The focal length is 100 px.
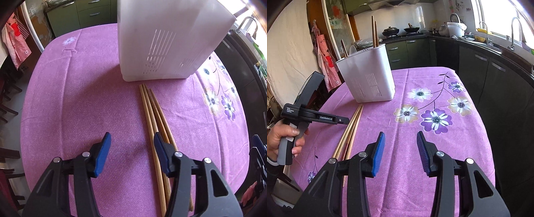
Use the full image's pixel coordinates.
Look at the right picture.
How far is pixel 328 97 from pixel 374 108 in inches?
90.36

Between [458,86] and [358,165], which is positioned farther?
[458,86]

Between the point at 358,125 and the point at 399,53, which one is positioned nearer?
the point at 358,125

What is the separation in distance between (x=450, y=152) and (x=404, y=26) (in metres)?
2.318

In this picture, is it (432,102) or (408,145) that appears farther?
(432,102)

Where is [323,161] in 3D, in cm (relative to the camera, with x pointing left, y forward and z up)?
(19.2, 18.4, -13.0)

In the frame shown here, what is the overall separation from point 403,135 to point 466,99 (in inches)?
7.83

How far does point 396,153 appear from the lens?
18.1 cm

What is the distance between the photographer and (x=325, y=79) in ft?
3.323

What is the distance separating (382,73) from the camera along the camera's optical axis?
9.49 inches

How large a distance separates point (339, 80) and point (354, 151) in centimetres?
126.3

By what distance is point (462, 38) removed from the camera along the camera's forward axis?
75.3 cm

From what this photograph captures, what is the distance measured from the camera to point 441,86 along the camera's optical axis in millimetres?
307

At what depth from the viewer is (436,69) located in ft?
1.344

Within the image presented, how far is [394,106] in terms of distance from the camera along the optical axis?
28.0 cm

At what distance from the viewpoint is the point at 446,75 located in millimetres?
354

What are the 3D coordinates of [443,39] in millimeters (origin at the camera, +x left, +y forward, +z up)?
(-538, 969, 876)

